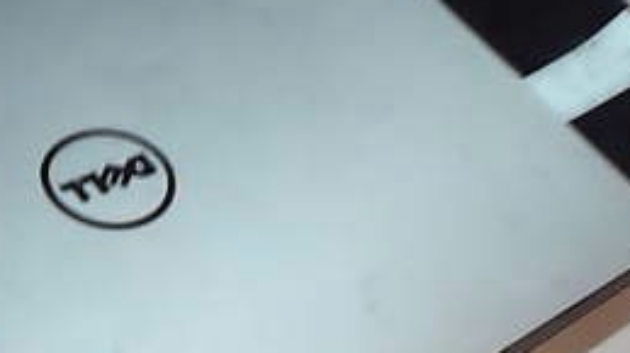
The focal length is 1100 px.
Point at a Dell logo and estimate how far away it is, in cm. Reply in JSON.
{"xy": [108, 178], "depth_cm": 33.6}
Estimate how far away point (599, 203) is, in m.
0.38
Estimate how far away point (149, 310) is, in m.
0.31
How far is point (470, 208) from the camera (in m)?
0.37
